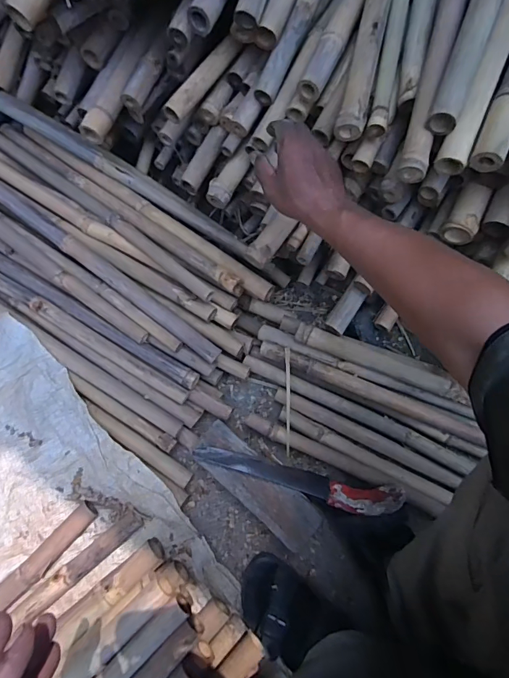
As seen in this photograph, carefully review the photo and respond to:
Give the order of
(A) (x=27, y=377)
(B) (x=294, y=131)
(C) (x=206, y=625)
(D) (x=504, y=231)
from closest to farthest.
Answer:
(B) (x=294, y=131), (D) (x=504, y=231), (C) (x=206, y=625), (A) (x=27, y=377)

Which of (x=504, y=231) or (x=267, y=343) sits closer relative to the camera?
(x=504, y=231)

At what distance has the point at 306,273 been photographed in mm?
749

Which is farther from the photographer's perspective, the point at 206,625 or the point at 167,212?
the point at 167,212

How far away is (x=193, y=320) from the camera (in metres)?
0.709

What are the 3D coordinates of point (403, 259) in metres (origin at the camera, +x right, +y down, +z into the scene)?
(0.137, -0.073, 0.368)

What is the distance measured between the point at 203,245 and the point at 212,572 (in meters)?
0.558

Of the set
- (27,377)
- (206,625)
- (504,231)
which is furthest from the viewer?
(27,377)

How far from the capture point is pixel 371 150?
0.549 m

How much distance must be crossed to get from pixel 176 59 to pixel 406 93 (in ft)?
1.132

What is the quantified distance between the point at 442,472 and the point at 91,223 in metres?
0.751

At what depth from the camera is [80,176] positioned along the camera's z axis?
0.751 metres

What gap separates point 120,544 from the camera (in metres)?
0.677

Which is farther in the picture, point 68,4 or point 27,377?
point 27,377

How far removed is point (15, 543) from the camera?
0.696 meters

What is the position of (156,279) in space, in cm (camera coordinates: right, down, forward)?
(-17.2, -10.5, 70.4)

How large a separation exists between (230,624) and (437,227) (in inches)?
26.98

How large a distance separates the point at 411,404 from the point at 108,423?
0.535 metres

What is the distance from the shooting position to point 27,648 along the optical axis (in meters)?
0.217

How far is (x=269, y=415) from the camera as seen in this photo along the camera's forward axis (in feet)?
2.507

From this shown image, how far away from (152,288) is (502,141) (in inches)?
21.36

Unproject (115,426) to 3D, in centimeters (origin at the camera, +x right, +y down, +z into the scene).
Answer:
(-24.9, 15.6, 71.5)

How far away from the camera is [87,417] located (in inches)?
27.58
